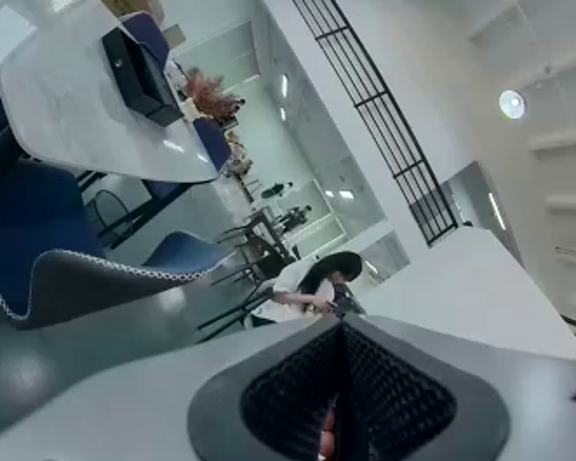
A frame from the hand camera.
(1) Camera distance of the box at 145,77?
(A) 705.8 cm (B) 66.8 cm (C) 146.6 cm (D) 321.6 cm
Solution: B
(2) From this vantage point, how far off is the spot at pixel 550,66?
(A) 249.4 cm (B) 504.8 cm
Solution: A
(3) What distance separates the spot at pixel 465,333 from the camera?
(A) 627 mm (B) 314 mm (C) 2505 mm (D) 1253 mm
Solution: C
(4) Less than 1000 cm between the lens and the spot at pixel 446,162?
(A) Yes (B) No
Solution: A
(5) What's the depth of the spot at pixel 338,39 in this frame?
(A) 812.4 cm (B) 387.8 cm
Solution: B
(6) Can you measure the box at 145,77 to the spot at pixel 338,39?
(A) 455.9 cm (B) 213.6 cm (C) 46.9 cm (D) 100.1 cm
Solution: A
